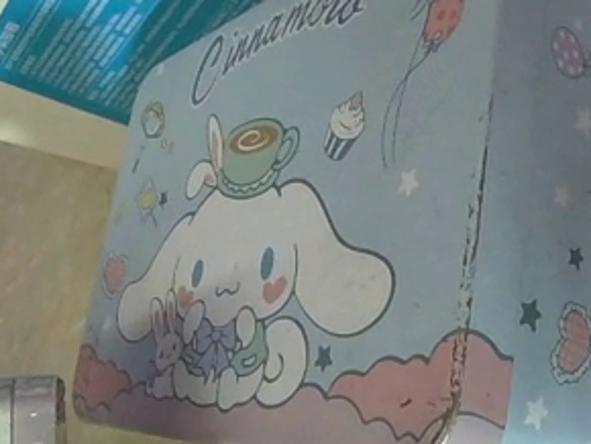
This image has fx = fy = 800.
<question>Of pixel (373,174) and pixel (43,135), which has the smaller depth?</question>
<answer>pixel (373,174)</answer>
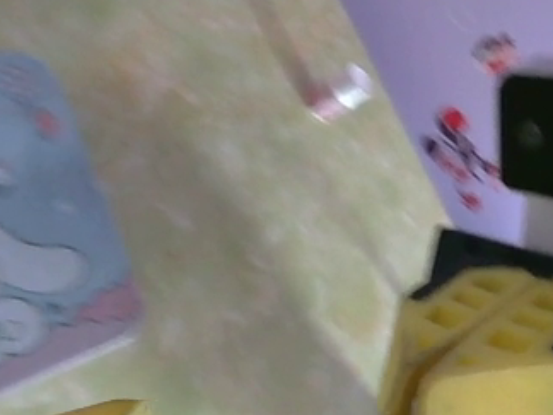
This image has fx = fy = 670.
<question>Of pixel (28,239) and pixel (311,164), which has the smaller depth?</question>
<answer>pixel (28,239)</answer>
